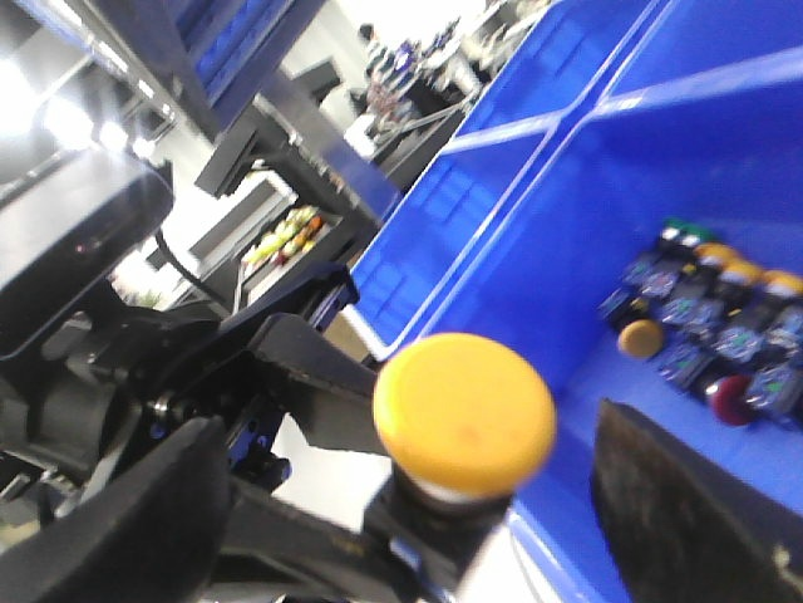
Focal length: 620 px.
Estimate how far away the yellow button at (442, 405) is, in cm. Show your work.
Real size ≈ 3.8 cm
Opposite edges: (376, 383), (552, 442)
Size in the image = √((552 − 376)² + (442 − 383)²) = 186 px
Depth = focal length × real size ÷ size in the image = 620 × 3.8 ÷ 186 = 12.7 cm
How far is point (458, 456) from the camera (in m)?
0.120
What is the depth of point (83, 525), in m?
0.078
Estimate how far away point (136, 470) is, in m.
0.093
